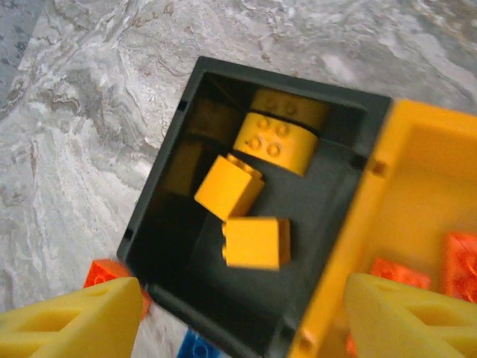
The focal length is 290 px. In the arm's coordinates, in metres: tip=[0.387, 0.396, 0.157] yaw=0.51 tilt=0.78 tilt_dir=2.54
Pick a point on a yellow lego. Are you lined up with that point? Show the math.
Yellow lego: pixel (231, 186)
Where the gripper would land if lowered vertically: (315, 266)
Error right in the image ≈ -0.050 m
Error up in the image ≈ 0.058 m
Image right, in the arm's axes = (cos(yaw), sin(yaw)) = (cos(0.51), sin(0.51)) = (0.873, 0.488)
Image up, in the arm's axes = (-sin(yaw), cos(yaw)) = (-0.488, 0.873)
Move = error right × image right + error up × image up = -0.050 × (0.873, 0.488) + 0.058 × (-0.488, 0.873) = (-0.072, 0.026) m
New position = tip + move = (0.387, 0.396) + (-0.072, 0.026) = (0.315, 0.422) m
Length of the move = √((-0.072)² + 0.026²) = 0.077 m
Lined up (within 0.02 m)? 0.077 ≥ 0.02, so no
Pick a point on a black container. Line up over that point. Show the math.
Black container: pixel (247, 311)
Where the gripper would land if lowered vertically: (315, 266)
Error right in the image ≈ -0.054 m
Error up in the image ≈ -0.033 m
Image right, in the arm's axes = (cos(yaw), sin(yaw)) = (cos(0.51), sin(0.51)) = (0.873, 0.488)
Image up, in the arm's axes = (-sin(yaw), cos(yaw)) = (-0.488, 0.873)
Move = error right × image right + error up × image up = -0.054 × (0.873, 0.488) + (-0.033) × (-0.488, 0.873) = (-0.031, -0.055) m
New position = tip + move = (0.387, 0.396) + (-0.031, -0.055) = (0.356, 0.341) m
Length of the move = √((-0.031)² + (-0.055)²) = 0.063 m
Lined up before moving (within 0.02 m)? 0.063 ≥ 0.02, so no
